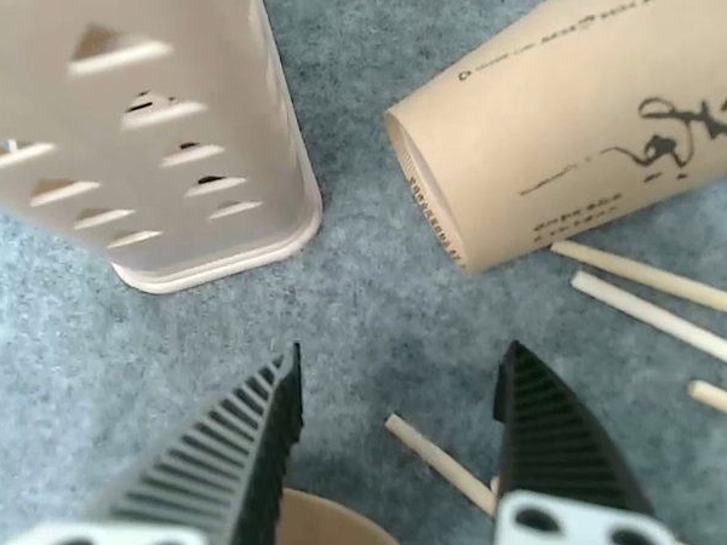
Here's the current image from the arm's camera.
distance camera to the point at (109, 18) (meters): 0.07
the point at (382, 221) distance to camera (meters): 0.18
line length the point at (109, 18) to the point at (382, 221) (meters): 0.12
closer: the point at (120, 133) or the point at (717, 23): point at (120, 133)
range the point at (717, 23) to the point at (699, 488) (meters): 0.13
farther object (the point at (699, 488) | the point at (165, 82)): point at (699, 488)
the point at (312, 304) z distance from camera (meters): 0.18
